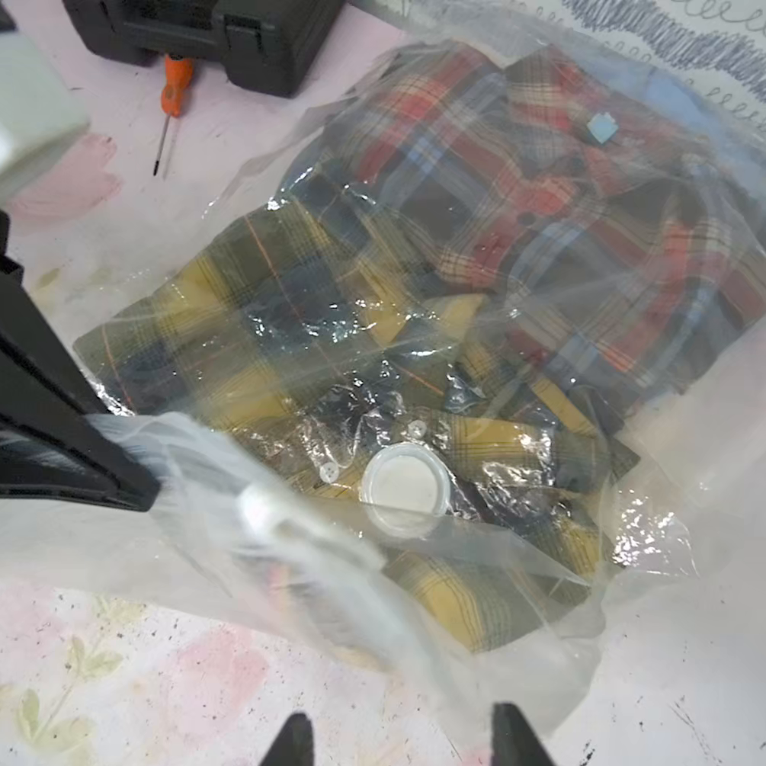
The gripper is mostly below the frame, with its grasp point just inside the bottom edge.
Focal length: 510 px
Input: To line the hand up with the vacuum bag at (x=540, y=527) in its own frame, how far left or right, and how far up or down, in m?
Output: The alignment correction needed for the vacuum bag at (x=540, y=527) in the tool frame is 0.085 m to the right and 0.088 m down.
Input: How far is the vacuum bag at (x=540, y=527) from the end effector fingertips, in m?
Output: roughly 0.229 m
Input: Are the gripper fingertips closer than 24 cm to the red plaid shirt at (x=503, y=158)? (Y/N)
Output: N
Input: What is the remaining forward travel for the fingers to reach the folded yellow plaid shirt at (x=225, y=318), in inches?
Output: 12.0 in.
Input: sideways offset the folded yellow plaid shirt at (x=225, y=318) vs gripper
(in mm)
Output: For the folded yellow plaid shirt at (x=225, y=318): 125 mm to the left.
